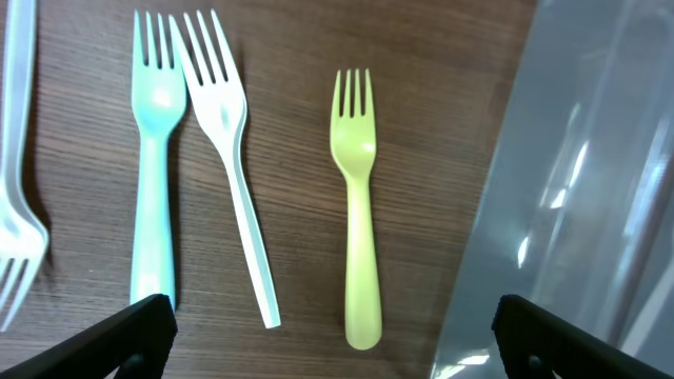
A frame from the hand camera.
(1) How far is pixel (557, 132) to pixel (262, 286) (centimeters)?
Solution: 20 cm.
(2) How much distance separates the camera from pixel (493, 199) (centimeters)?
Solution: 21 cm.
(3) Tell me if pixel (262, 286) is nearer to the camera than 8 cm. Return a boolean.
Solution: False
